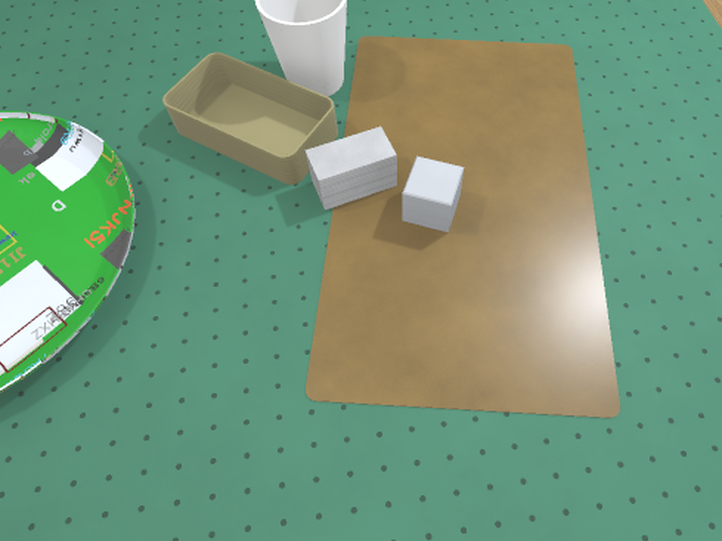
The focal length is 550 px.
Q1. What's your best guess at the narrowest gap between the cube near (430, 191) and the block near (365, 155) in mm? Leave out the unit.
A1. 15

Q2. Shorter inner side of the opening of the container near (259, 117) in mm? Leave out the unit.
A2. 69

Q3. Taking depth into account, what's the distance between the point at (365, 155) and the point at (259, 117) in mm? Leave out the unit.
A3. 130

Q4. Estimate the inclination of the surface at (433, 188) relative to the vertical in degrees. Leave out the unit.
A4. 90

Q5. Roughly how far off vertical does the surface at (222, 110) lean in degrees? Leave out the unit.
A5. 90

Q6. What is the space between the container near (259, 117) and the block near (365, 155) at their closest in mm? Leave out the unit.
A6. 8

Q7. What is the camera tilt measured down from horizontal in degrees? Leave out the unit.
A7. 61

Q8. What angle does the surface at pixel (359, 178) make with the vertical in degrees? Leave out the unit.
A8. 0

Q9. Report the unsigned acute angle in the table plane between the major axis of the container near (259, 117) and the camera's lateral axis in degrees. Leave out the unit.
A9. 31

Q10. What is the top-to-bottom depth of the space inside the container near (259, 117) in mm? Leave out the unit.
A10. 32

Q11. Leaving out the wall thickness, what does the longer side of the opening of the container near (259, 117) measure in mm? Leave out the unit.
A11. 127

